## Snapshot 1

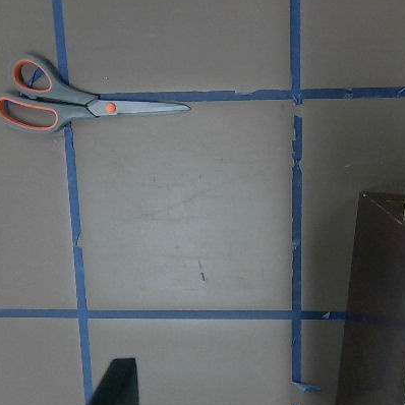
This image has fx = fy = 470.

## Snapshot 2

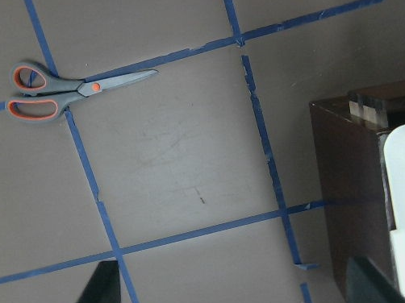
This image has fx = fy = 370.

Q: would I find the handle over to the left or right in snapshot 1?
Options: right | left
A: left
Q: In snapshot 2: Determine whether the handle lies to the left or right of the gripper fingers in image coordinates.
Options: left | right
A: left
